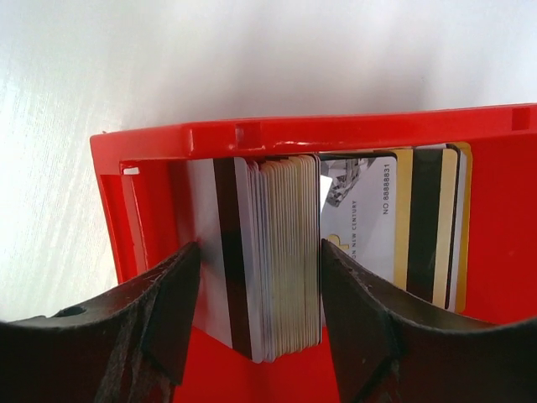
In which direction and by how much should the end effector translate sideways to align with the credit cards at column 281, row 252, in inches? Answer: right 0.3 inches
Would you say the red bin at column 336, row 133 is left or right of the gripper? Answer: right
How far does the credit cards at column 281, row 252 lie from the point of view of this shot, in inches? Answer: approx. 5.2 inches
